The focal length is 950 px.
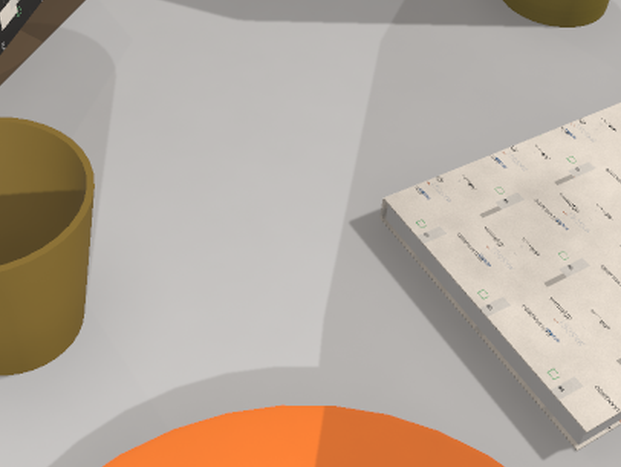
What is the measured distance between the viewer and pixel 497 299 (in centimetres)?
43.8

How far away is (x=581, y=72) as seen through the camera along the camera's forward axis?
58.4 cm

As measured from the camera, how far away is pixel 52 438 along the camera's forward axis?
0.40m

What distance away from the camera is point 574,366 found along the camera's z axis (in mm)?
415

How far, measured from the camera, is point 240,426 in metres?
0.39

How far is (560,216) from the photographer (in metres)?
0.48

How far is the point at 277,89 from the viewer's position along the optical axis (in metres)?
0.56

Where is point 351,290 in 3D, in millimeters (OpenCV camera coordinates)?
(20, 27, 458)

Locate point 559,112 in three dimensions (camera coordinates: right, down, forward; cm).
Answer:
(14.8, -7.2, 55.7)

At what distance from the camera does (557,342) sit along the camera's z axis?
42.3 cm

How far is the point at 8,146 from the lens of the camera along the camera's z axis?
1.345 ft
